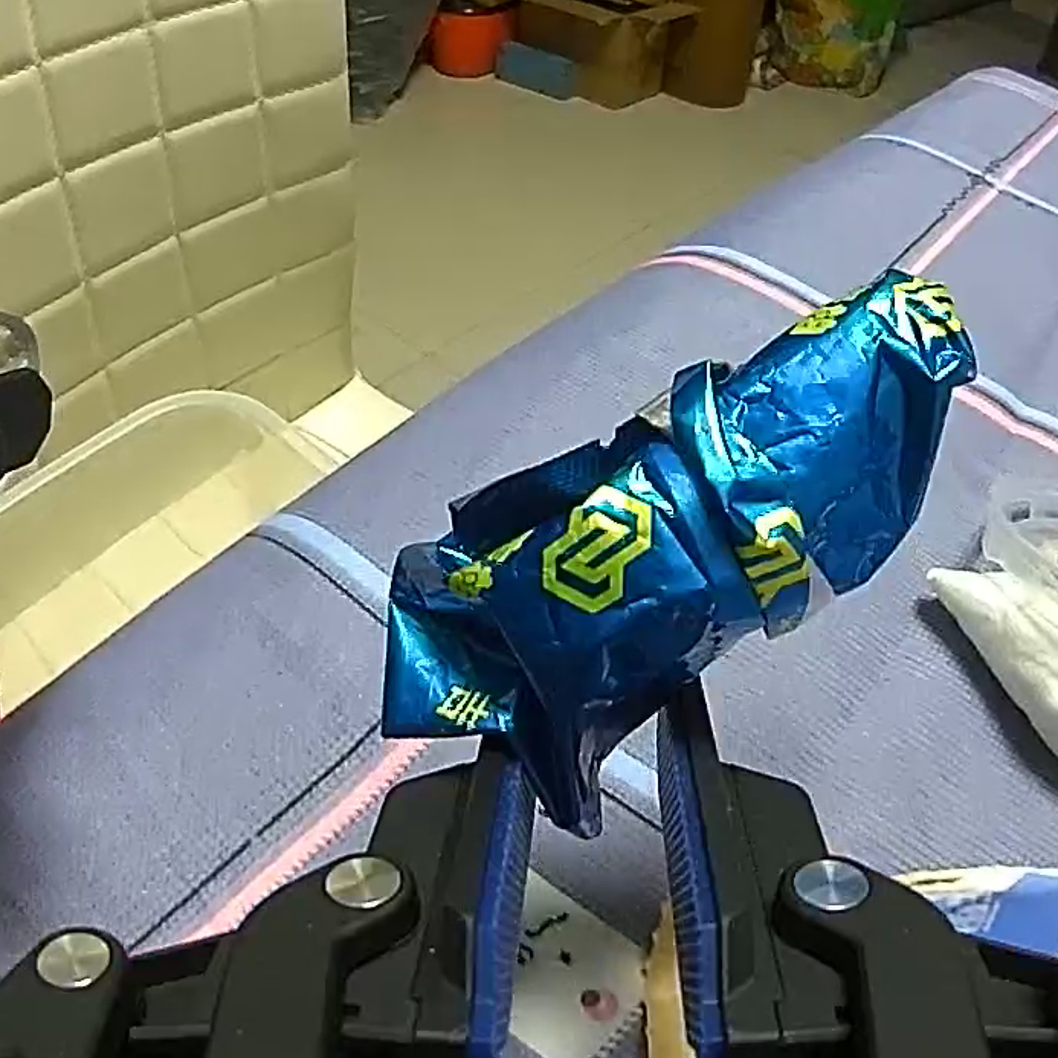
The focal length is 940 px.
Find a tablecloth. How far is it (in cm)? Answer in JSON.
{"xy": [293, 770], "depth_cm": 16.6}
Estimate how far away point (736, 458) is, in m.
0.09
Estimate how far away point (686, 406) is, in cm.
9.6
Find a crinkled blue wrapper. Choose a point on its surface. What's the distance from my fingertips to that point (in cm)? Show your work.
Where the fingertips would meet: pixel (606, 743), depth ≈ 12.9 cm
Crinkled blue wrapper: pixel (677, 559), depth ≈ 9.1 cm
Forward = object depth - fingertip depth = 9.1 - 12.9 = -3.8 cm
Right of the fingertips ≈ 0.6 cm
Down from the fingertips ≈ -2.9 cm
Distance = sqrt(forward^2 + right^2 + down^2) = sqrt((-3.8)^2 + 0.6^2 + (-2.9)^2) = 4.8 cm
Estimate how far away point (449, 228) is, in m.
1.73
